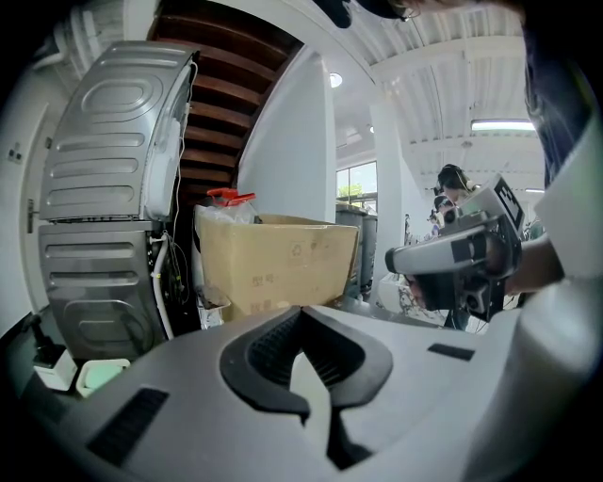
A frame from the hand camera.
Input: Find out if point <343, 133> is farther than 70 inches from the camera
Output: Yes.
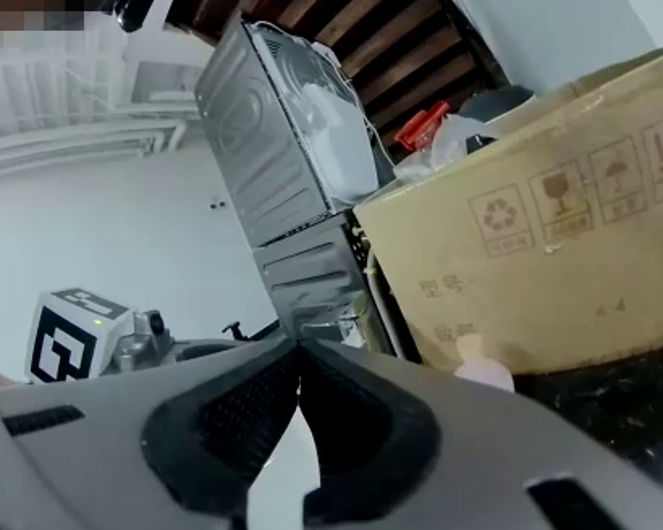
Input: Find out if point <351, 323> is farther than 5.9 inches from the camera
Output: Yes.
